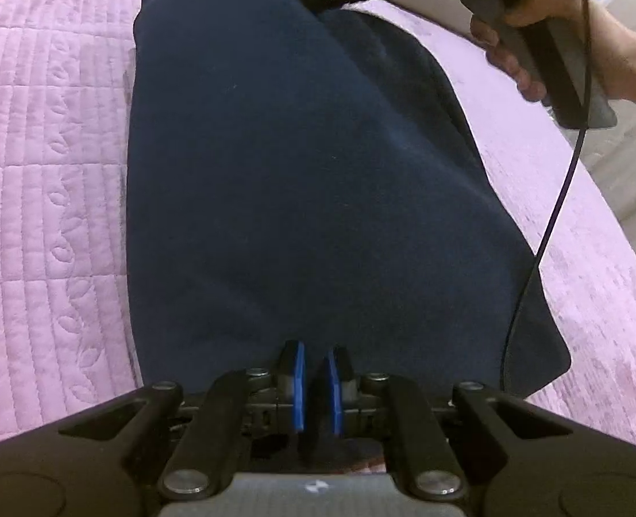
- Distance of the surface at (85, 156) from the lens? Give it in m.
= 0.211
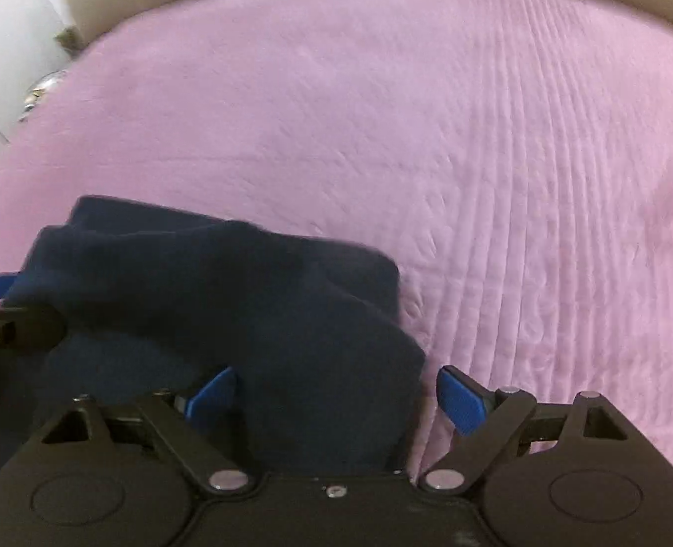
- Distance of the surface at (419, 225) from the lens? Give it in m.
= 0.204
